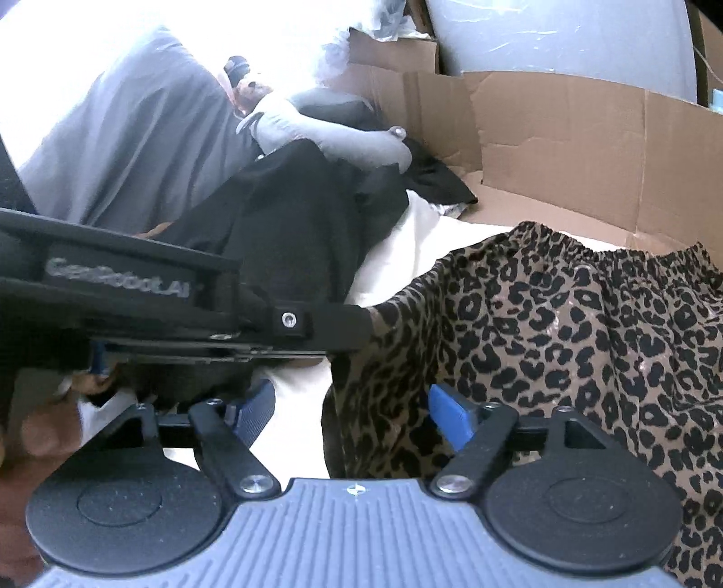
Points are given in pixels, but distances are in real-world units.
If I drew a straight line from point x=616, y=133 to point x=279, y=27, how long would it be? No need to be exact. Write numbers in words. five hundred eighty-three millimetres
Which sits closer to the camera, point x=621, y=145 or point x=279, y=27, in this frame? point x=621, y=145
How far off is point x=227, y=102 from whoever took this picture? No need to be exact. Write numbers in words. four hundred forty-five millimetres
